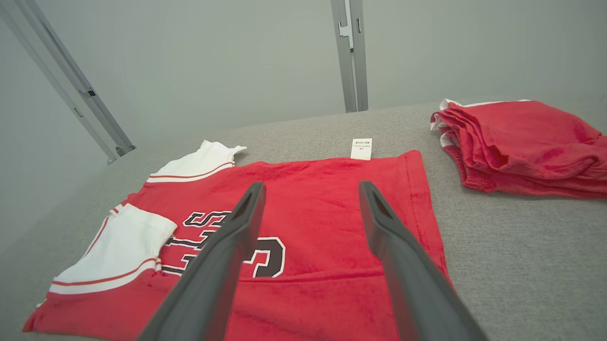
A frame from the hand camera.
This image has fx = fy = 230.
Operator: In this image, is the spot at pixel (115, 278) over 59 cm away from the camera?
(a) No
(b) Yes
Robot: a
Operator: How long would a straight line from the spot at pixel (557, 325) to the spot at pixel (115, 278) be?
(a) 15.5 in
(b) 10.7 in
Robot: a
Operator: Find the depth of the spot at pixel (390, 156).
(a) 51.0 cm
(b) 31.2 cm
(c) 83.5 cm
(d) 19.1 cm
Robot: b
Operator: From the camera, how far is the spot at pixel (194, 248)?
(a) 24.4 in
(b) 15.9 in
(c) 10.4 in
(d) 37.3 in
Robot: c
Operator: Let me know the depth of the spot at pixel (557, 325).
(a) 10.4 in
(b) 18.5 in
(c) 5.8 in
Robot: c
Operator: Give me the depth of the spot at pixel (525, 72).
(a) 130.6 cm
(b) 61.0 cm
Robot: b
